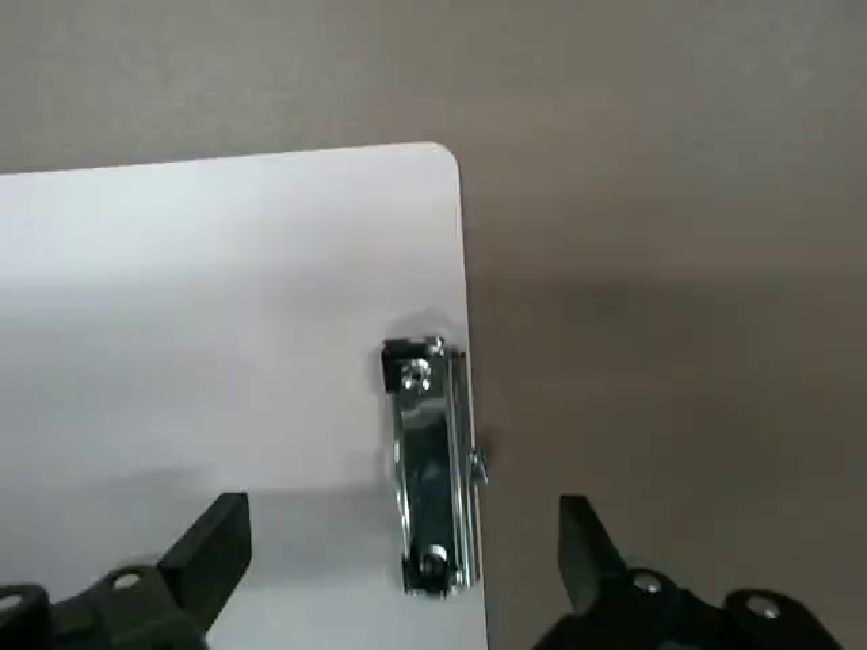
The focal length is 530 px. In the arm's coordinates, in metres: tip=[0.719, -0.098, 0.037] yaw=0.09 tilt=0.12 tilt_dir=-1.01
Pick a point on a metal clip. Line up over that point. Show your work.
Metal clip: at (440, 470)
Spot straight below the gripper: (408, 464)
Error right in the picture ≈ 0.011 m
Error up in the picture ≈ -0.002 m
Picture right, in the arm's axes = (cos(yaw), sin(yaw)) = (cos(0.09), sin(0.09)) = (0.996, 0.090)
Picture up, in the arm's axes = (-sin(yaw), cos(yaw)) = (-0.090, 0.996)
Move = error right × picture right + error up × picture up = 0.011 × (0.996, 0.090) + (-0.002) × (-0.090, 0.996) = (0.011, -0.001) m
New position = tip + move = (0.719, -0.098) + (0.011, -0.001) = (0.730, -0.099) m
Distance to move = √(0.011² + (-0.001)²) = 0.011 m
Lined up already (within 0.02 m)? 0.011 < 0.02, so yes
